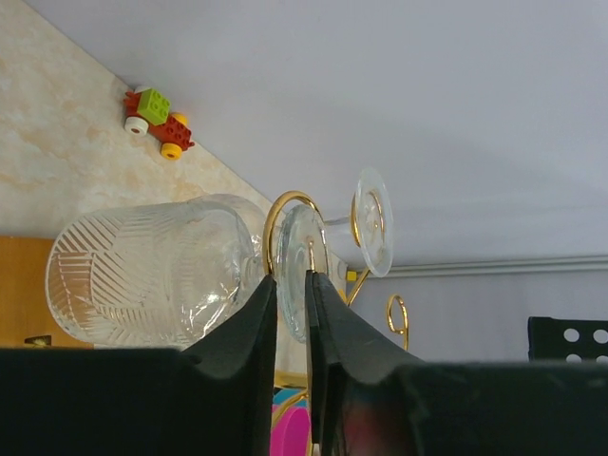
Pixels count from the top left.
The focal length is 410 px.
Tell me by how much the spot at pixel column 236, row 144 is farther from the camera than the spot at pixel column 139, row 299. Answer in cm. 48.6cm
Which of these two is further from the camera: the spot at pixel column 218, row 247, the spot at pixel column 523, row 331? the spot at pixel column 523, row 331
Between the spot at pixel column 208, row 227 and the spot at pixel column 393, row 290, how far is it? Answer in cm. 107.3cm
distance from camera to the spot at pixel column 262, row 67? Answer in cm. 49.0cm
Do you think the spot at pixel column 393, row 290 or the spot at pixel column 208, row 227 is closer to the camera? the spot at pixel column 208, row 227
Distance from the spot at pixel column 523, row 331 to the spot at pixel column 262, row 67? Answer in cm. 90.5cm
